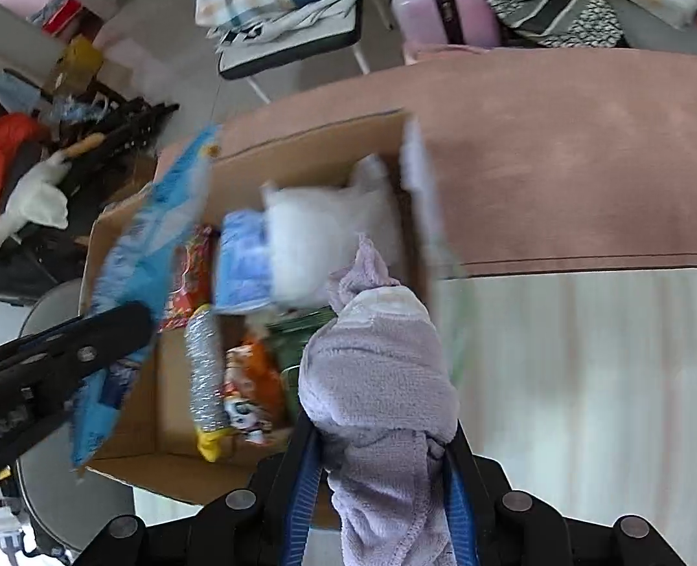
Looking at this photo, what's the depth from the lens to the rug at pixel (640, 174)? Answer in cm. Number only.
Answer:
26.2
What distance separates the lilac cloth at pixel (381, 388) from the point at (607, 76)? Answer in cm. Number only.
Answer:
38.5
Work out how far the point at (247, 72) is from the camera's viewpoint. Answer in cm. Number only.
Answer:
98.4
